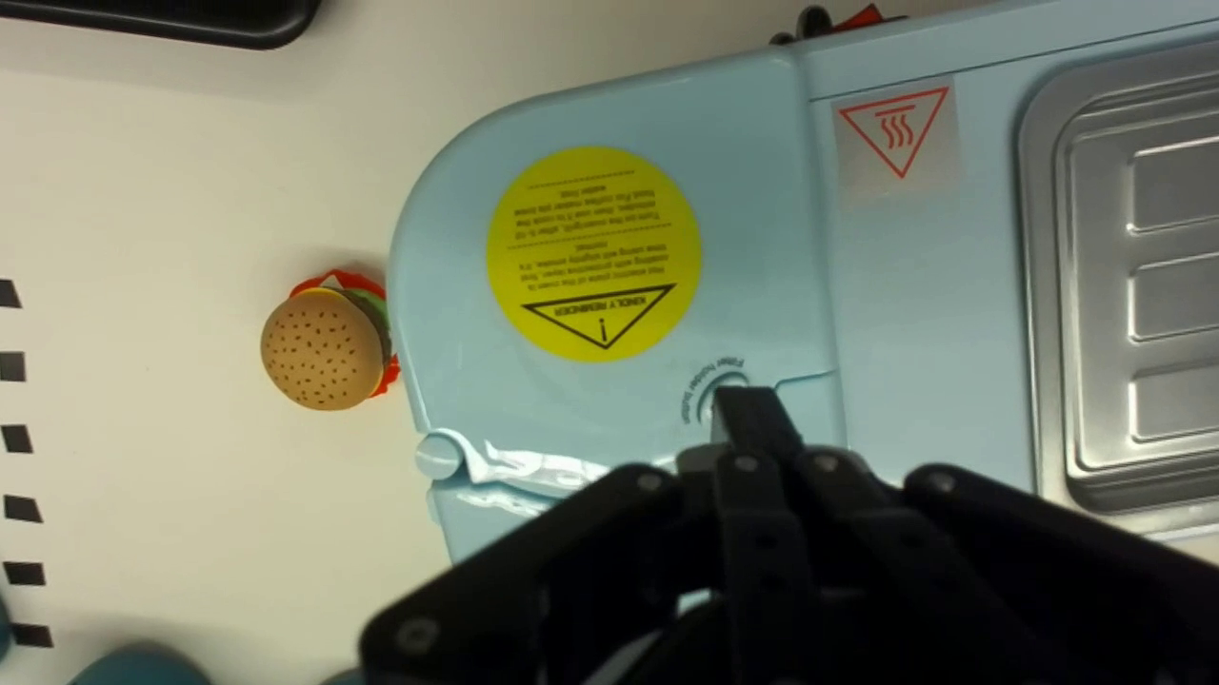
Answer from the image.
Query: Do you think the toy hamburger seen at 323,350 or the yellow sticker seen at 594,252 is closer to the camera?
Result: the yellow sticker
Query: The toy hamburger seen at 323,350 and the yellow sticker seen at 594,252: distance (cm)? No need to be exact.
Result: 22 cm
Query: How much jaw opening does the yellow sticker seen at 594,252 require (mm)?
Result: 65 mm
